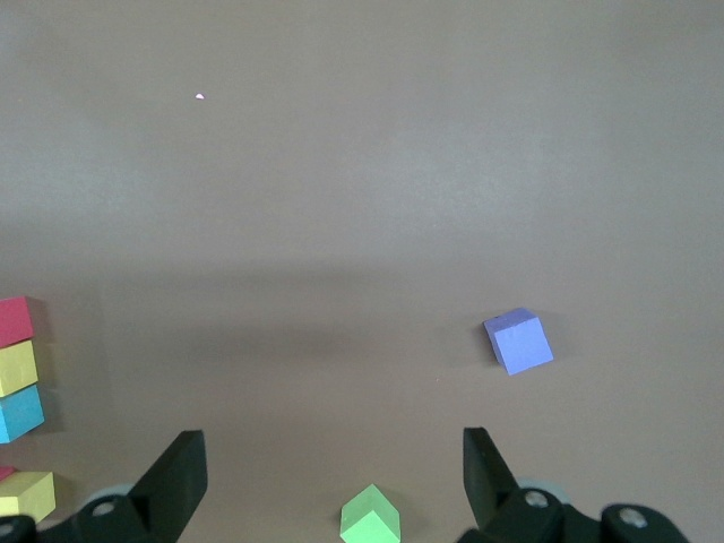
To reach the green cube @ (370, 519), the pink block @ (16, 327) would have to move horizontally in the image, toward the right.
The yellow cube @ (18, 373) is placed, relative to the green cube @ (370, 519), to the left in this shot.
To sit at the horizontal centre of the frame, the purple cube @ (522, 347) should move left.
Vertical direction in the photo, the purple cube @ (522, 347) to the green cube @ (370, 519): down.
Looking at the image, the green cube @ (370, 519) is positioned relative to the pink block @ (16, 327) in this vertical direction: down.
